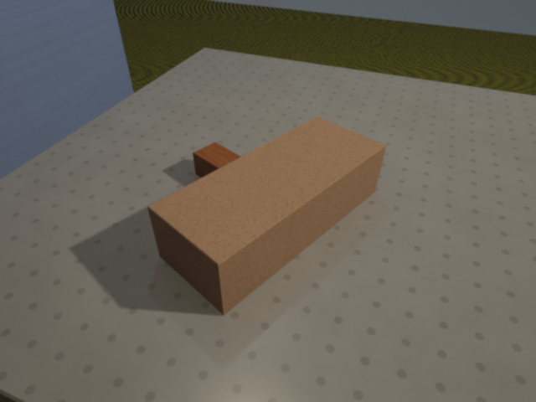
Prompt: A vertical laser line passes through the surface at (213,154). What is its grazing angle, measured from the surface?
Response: About 90°

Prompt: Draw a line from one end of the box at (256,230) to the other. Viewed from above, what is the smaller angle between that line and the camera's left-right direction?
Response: About 46°

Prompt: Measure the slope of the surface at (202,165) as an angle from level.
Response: About 90°

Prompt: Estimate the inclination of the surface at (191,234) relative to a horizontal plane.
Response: About 0°

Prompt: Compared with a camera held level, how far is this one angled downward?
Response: About 40°

